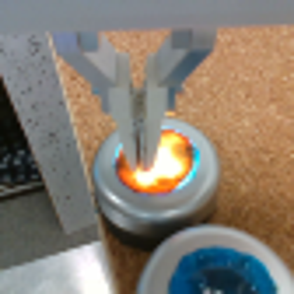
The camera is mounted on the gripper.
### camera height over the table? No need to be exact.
19cm

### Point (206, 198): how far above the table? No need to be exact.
3cm

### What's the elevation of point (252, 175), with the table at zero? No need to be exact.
0cm

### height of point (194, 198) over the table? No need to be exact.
4cm

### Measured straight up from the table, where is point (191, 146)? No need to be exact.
4cm

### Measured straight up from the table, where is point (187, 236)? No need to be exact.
4cm

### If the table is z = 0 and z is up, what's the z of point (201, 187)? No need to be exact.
4cm

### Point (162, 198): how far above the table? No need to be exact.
4cm

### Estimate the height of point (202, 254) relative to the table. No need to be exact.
4cm

